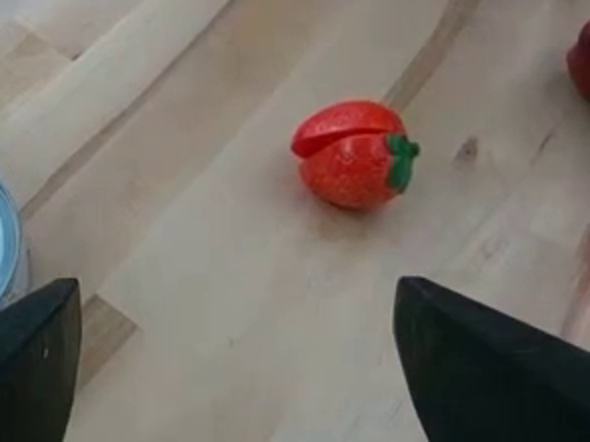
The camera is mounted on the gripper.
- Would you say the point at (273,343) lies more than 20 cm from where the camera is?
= yes
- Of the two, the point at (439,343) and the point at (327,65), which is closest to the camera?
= point at (439,343)
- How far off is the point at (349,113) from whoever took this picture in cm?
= 27.4
